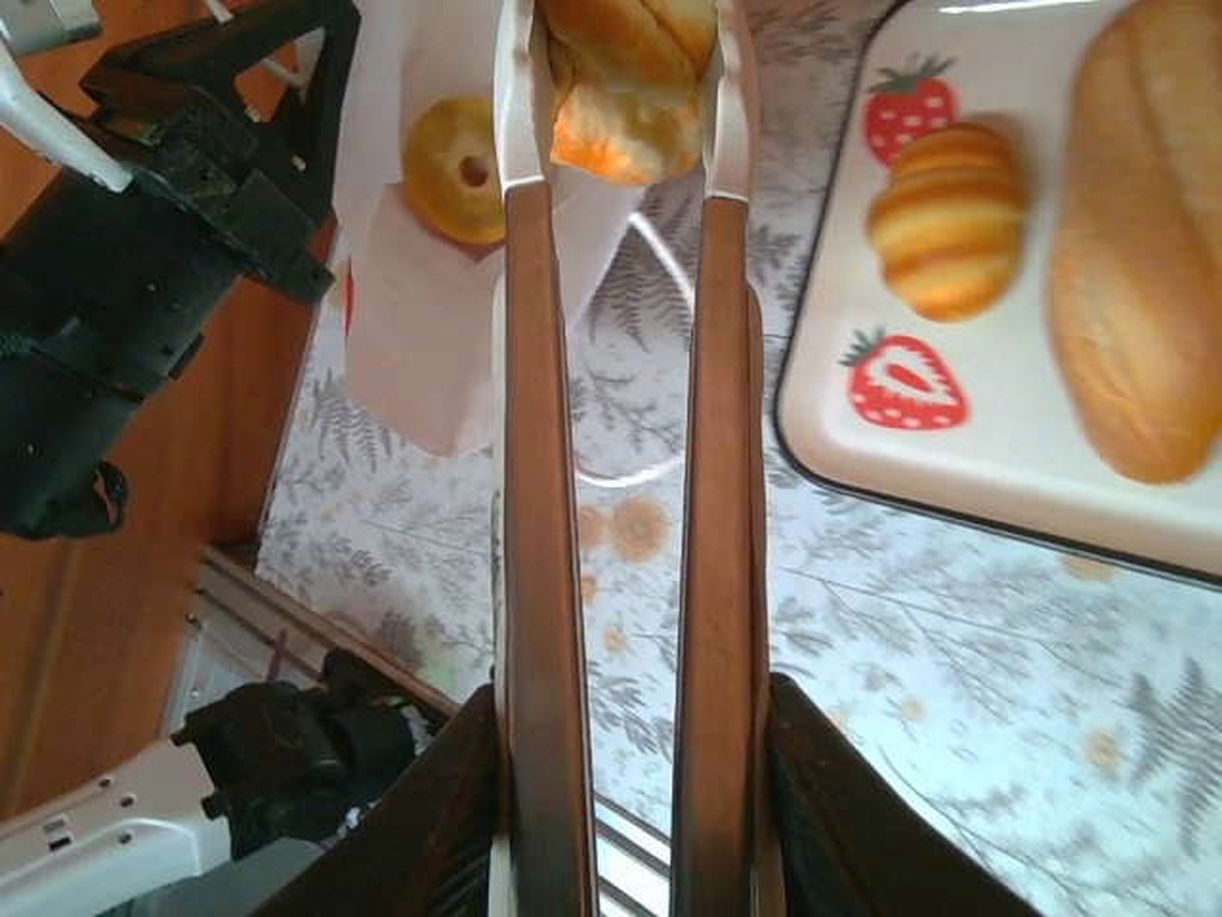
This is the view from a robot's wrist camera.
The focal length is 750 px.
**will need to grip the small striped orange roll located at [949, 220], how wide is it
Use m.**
0.067 m

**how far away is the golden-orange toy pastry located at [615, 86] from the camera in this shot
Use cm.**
14.8 cm

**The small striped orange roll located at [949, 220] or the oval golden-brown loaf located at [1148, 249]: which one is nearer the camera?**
the oval golden-brown loaf

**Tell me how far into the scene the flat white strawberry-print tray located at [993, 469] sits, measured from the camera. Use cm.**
34.3 cm

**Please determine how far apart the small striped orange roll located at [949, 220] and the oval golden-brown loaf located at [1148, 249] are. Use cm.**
7.6 cm

